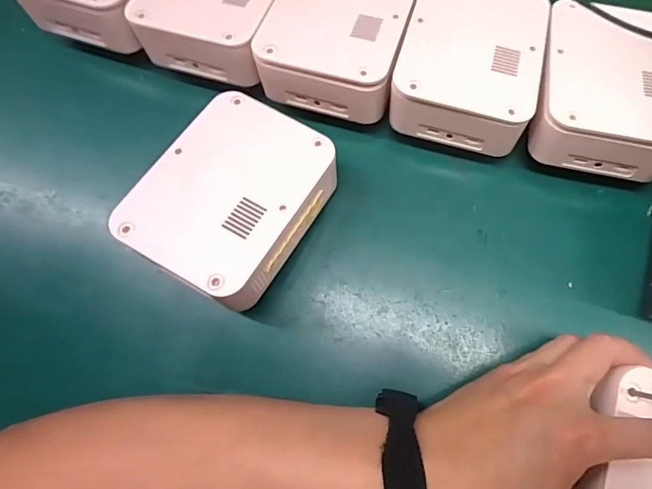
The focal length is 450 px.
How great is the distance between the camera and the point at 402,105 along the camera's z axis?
29.9 cm

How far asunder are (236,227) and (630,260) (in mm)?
273

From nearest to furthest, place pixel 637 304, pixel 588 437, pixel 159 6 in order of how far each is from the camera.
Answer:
pixel 588 437 → pixel 637 304 → pixel 159 6

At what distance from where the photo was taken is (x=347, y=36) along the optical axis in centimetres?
30.8

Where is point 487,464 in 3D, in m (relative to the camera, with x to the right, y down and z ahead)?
(0.079, 0.107, 0.214)

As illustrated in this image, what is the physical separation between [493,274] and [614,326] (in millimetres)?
89

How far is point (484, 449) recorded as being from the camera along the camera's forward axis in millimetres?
217

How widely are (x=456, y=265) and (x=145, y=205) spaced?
0.698ft

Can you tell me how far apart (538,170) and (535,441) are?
20.1 cm

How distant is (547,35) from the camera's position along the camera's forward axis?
0.296 metres

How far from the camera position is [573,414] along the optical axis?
0.694 feet

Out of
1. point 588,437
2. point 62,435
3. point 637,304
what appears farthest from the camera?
point 637,304

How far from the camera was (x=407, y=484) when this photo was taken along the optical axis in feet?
0.722

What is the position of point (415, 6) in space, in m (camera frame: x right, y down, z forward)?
(0.066, -0.175, 0.312)

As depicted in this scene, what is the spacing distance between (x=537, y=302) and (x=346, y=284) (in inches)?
5.40

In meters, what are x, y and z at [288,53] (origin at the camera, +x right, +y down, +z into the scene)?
(-0.024, -0.132, 0.305)

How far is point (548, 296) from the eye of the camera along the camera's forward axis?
0.995 feet

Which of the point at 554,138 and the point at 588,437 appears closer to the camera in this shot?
the point at 588,437

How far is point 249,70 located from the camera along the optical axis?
1.089 ft

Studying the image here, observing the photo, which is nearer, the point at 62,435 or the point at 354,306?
the point at 62,435

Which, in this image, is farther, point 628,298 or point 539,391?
point 628,298

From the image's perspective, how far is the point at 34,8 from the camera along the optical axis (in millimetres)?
367

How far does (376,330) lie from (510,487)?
0.130 metres
